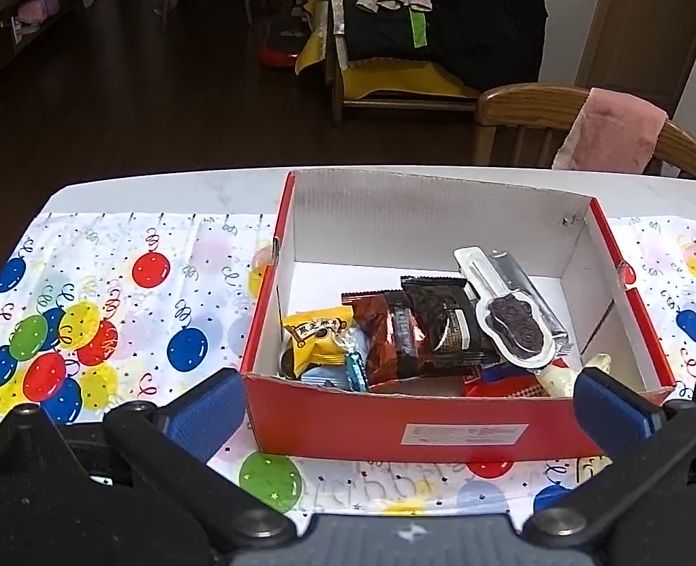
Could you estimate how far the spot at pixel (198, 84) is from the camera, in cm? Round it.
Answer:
232
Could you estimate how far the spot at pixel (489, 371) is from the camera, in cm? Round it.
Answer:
37
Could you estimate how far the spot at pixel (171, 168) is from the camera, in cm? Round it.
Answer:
183
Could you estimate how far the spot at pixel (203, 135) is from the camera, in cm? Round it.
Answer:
199
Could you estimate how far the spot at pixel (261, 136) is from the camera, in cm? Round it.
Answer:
198
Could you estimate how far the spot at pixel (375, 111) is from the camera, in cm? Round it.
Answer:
214
